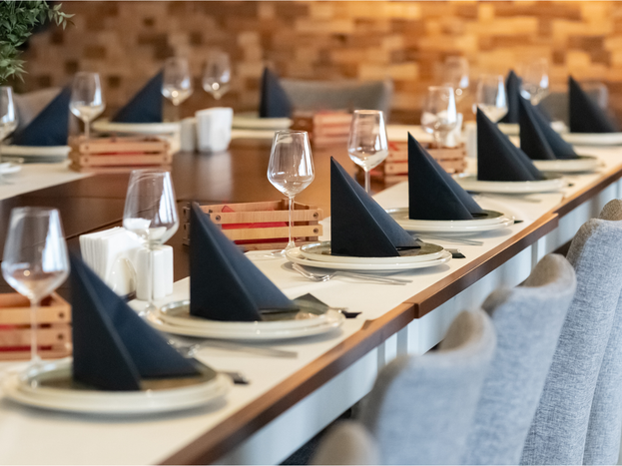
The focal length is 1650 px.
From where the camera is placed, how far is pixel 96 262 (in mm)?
2431

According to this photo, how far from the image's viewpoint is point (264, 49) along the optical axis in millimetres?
9462

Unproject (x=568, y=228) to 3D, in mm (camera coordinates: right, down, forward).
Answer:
(681, -13, 4354)

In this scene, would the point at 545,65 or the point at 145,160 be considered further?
the point at 545,65

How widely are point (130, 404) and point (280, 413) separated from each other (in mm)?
187

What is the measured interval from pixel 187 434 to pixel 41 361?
1.47 feet

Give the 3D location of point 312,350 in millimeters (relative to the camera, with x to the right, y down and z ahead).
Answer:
(2, 146, 2035)

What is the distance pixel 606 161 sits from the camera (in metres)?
5.38

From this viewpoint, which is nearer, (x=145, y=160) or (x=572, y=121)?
(x=145, y=160)

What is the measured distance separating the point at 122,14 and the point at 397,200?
6108mm

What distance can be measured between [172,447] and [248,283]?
71 cm

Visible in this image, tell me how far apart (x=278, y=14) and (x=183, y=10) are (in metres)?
0.73

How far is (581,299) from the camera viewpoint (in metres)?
2.68

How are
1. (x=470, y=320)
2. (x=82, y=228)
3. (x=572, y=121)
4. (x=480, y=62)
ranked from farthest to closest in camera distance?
(x=480, y=62) → (x=572, y=121) → (x=82, y=228) → (x=470, y=320)

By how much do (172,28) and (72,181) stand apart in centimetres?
534

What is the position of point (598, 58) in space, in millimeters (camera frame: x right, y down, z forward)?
(1411, -857, 8083)

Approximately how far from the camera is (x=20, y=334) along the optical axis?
2.00m

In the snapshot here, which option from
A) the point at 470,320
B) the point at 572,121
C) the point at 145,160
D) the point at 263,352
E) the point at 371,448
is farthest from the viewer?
the point at 572,121

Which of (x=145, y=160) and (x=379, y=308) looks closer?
(x=379, y=308)

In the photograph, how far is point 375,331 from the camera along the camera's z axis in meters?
2.17

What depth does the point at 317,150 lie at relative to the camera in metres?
5.91

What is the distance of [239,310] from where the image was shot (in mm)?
2110

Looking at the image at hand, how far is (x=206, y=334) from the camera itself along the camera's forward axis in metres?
2.06
